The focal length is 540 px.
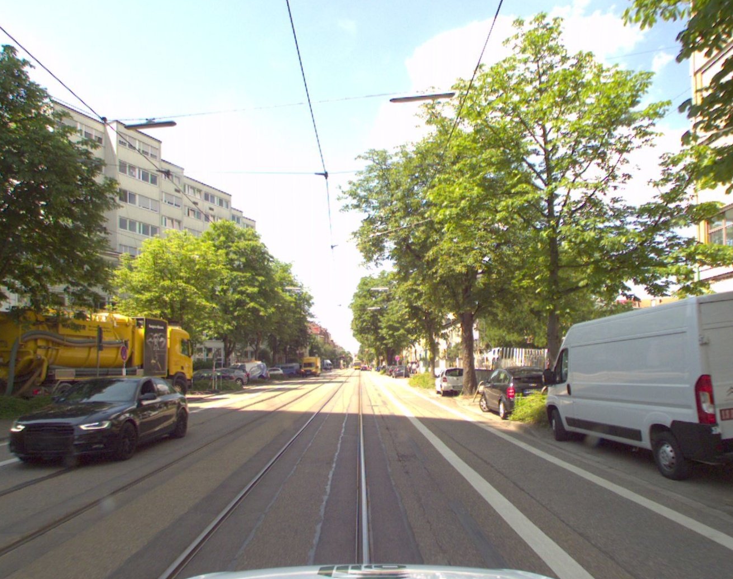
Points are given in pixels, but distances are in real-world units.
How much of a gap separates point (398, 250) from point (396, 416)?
1159 cm

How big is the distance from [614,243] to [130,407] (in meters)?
10.3

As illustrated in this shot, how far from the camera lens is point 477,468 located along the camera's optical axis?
8.10 metres

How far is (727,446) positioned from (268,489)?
18.6ft

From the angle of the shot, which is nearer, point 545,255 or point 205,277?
point 545,255

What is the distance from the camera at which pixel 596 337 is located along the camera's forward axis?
9519 millimetres

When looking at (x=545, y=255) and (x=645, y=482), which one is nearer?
(x=645, y=482)

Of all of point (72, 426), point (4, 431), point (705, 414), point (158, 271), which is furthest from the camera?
point (158, 271)

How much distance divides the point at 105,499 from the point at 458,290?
2049 centimetres

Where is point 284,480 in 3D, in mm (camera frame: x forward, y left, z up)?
(7089, 1119, -2566)

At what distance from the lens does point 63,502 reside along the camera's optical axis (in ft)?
19.4

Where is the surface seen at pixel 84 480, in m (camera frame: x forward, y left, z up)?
(7.21, 3.96, -2.63)

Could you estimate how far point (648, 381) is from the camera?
7859 mm

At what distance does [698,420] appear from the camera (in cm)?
681

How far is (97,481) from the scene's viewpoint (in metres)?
7.14

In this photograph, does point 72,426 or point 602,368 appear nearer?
point 72,426

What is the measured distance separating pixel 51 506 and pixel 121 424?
3.34 m

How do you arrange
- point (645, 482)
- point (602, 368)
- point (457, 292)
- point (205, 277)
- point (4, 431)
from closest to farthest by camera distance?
point (645, 482)
point (602, 368)
point (4, 431)
point (457, 292)
point (205, 277)

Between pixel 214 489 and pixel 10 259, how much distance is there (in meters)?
15.6

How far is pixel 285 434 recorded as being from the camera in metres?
12.2

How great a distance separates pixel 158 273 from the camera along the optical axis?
1272 inches

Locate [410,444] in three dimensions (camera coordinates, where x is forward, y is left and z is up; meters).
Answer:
(10.43, -0.85, -3.02)

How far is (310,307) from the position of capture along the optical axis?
76924mm
